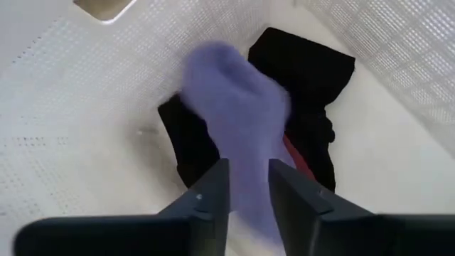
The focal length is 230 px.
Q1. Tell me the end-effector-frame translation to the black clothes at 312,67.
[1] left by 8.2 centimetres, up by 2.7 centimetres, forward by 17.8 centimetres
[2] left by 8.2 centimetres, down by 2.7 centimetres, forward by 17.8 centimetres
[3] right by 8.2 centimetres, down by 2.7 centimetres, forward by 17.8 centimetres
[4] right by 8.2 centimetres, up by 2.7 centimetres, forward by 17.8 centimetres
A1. 4

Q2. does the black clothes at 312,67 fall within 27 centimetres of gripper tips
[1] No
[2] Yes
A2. 2

